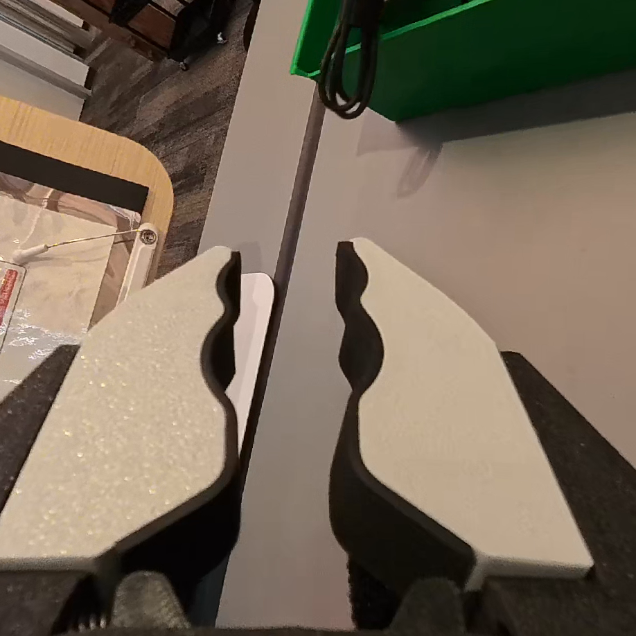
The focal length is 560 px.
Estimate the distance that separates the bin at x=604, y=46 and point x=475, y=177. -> 4.2 inches
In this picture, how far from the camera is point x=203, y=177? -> 89.4 inches
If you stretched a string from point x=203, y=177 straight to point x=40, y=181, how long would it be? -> 77.1 inches
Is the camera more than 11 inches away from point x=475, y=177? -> yes
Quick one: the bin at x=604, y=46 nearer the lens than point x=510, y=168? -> yes
